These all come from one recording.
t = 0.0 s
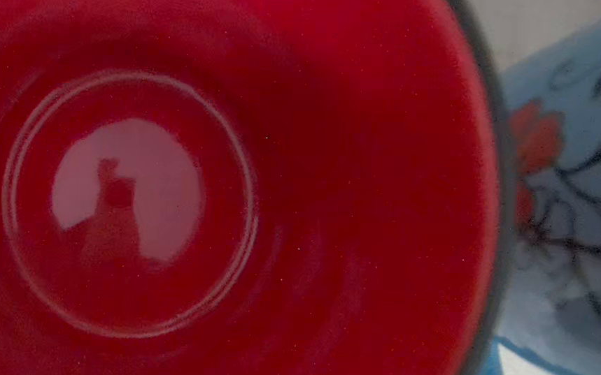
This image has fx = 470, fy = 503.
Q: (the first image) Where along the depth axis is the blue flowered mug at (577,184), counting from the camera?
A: ~95 millimeters
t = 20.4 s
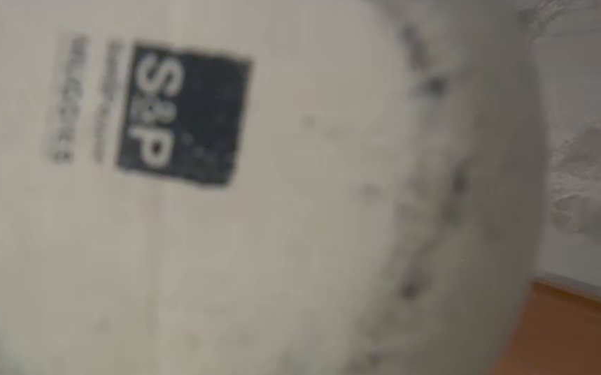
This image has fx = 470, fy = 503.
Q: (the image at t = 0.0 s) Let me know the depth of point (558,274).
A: ~98 millimeters
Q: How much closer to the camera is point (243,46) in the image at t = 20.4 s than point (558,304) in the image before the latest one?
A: 48 millimeters
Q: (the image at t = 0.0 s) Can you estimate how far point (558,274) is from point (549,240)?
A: ~6 millimeters
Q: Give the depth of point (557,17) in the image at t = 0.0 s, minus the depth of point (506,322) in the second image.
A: 146 millimeters
